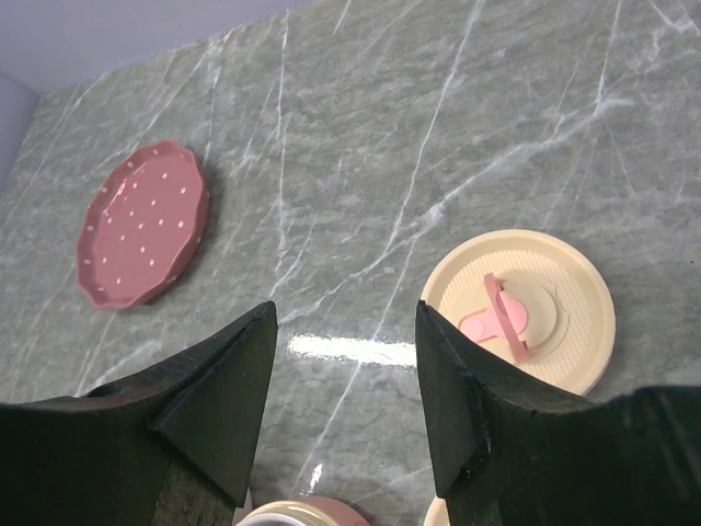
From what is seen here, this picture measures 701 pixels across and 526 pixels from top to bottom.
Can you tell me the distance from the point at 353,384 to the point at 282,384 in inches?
2.51

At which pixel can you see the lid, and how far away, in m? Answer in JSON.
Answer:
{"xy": [559, 295], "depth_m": 0.258}

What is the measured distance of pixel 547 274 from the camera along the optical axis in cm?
26.5

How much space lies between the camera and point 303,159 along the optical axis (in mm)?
408

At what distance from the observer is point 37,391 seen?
0.48 metres

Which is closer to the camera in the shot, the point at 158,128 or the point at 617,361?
the point at 617,361

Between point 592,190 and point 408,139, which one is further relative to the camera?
point 408,139

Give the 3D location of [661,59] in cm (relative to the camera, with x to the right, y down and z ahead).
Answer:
(20.4, -13.6, 28.7)

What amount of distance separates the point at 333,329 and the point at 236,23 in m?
0.42

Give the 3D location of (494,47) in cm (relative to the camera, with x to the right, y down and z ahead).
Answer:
(11.1, -17.5, 35.0)

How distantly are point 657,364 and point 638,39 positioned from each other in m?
0.22

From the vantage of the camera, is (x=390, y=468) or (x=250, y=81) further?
(x=250, y=81)

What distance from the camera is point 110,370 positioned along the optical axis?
0.44 metres

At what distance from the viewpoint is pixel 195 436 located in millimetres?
78

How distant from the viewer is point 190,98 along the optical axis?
1.737 feet

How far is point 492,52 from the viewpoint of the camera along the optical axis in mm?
350

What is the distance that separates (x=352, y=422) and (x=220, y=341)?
224 mm

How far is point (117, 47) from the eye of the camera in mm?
614
